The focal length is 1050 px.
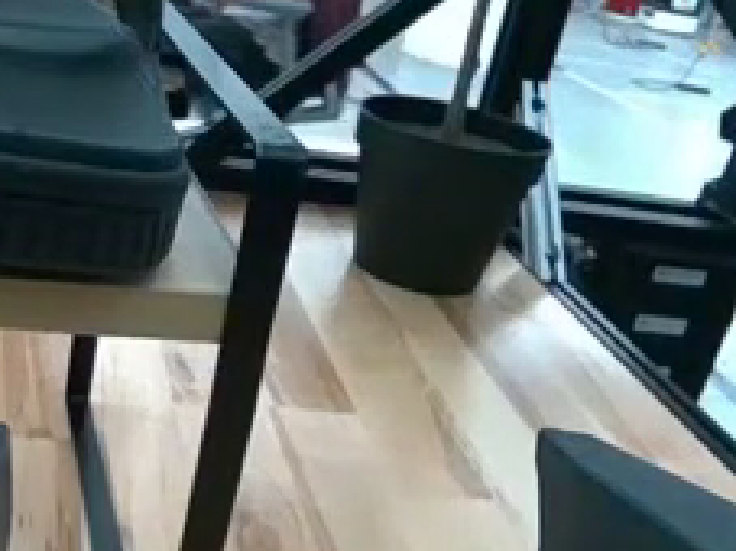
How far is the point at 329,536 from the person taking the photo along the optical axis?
416 mm

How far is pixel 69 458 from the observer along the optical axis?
419 mm

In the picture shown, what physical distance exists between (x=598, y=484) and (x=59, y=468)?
0.352 meters

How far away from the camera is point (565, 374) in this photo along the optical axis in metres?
0.615

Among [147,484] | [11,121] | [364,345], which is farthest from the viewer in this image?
[364,345]

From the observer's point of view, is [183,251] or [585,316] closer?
[183,251]

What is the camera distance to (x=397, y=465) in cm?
47.9

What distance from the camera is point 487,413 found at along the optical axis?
548mm

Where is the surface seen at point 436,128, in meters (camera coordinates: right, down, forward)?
(0.042, -0.098, 0.720)

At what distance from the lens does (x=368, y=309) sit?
632mm

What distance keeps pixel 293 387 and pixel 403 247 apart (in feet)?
0.570

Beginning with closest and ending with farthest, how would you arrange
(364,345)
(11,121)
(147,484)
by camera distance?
(11,121) → (147,484) → (364,345)

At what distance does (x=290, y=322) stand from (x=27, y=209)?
0.390m

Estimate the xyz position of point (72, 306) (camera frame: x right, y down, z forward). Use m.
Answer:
(-0.063, 0.007, 0.217)

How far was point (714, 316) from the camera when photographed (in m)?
0.921

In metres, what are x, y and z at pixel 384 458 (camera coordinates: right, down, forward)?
(0.006, 0.083, 0.482)

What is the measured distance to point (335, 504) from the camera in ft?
1.440

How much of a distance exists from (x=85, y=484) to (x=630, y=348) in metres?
0.375

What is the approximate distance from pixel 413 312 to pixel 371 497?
21.2cm

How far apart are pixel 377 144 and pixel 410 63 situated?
0.169m

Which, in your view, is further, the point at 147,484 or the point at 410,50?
the point at 410,50

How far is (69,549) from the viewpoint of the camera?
1.208ft

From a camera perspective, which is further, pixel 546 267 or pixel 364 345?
pixel 546 267
